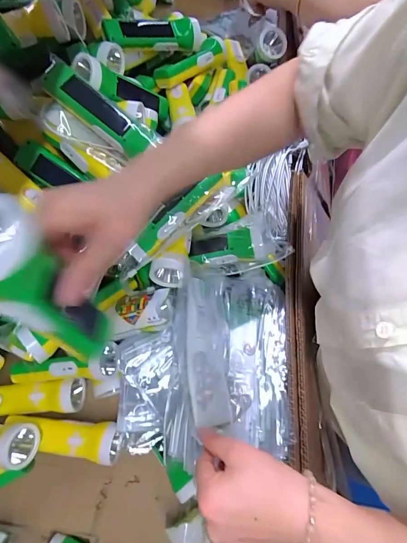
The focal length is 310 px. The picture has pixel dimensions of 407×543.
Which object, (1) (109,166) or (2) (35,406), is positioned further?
(2) (35,406)

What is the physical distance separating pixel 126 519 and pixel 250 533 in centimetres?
28.9

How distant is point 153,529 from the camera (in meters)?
0.450

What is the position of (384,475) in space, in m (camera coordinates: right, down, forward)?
(0.166, 0.186, 0.284)

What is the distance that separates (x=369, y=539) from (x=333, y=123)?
13.25 inches

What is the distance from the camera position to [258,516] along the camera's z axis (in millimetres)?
242

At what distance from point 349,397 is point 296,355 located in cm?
13.8

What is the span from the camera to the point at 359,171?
0.262 meters

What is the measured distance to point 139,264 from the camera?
1.335 feet

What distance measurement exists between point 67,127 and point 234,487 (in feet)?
1.398

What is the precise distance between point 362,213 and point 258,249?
0.672ft

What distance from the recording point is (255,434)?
37.9 centimetres

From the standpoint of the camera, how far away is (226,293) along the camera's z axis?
0.457 metres

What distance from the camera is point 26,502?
17.94 inches

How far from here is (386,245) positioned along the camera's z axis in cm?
22.3

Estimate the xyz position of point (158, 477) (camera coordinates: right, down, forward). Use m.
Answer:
(-0.064, 0.300, 0.470)

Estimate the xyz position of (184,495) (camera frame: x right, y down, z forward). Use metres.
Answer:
(-0.023, 0.289, 0.416)

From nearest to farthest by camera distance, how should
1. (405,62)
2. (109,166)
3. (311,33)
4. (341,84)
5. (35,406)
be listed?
(405,62)
(341,84)
(311,33)
(109,166)
(35,406)

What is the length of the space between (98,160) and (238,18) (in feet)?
1.973

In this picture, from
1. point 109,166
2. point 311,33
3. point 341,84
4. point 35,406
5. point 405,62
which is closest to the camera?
point 405,62

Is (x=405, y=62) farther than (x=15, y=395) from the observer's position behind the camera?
No

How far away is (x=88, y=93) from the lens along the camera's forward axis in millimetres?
399
